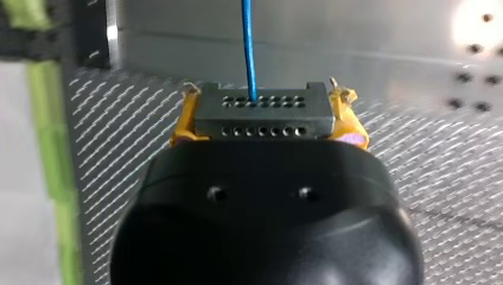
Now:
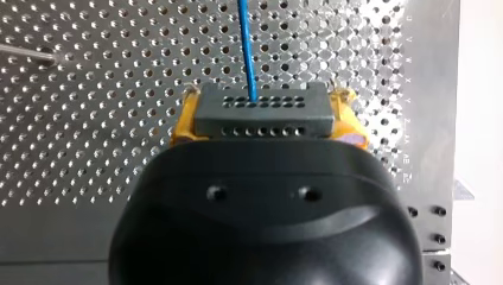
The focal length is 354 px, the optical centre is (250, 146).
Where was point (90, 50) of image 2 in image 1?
out of view
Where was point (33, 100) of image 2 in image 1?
out of view
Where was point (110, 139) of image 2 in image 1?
out of view
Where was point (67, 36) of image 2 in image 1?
out of view
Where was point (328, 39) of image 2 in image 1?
out of view
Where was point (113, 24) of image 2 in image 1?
out of view
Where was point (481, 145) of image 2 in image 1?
out of view
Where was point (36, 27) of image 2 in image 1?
out of view
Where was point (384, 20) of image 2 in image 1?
out of view
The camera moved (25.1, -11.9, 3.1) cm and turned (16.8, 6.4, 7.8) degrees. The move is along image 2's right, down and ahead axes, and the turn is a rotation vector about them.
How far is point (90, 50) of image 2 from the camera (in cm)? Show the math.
Same point in image 1: out of view, so can't triangulate
Depth by eye ≈ 36.5 cm
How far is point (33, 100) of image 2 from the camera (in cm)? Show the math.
Same point in image 1: out of view, so can't triangulate
Depth by eye ≈ 37.4 cm
